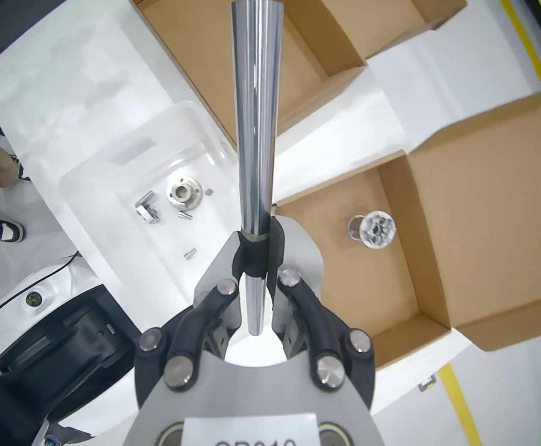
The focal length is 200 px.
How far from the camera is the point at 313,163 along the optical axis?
0.351 meters

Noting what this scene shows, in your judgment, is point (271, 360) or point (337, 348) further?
point (271, 360)

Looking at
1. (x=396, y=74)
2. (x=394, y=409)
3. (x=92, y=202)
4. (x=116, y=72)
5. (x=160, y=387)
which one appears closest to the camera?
(x=160, y=387)

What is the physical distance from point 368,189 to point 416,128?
0.162 metres

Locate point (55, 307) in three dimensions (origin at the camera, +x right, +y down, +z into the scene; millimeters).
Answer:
(-606, 255, 549)

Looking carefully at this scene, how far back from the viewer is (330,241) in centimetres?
36.4

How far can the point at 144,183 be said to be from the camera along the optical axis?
33.0 cm

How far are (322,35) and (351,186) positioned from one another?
0.799 feet

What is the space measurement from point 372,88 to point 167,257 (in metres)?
0.470

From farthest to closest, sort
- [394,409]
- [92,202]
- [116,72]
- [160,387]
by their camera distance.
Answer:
[394,409]
[116,72]
[92,202]
[160,387]

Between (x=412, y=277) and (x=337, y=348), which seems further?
(x=412, y=277)

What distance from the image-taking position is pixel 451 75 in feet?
1.278

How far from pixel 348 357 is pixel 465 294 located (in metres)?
0.407

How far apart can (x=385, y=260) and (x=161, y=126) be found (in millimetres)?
424

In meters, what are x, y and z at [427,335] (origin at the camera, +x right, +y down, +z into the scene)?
(0.288, 0.203, 0.333)

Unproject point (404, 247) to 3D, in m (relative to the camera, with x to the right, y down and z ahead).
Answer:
(0.258, 0.052, 0.362)

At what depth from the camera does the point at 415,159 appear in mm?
288

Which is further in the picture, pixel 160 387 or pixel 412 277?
pixel 412 277

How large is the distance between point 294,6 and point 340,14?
0.073 metres

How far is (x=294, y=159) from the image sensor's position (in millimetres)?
348

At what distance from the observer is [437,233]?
30.3cm

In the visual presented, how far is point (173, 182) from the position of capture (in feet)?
1.081

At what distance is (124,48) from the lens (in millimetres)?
309
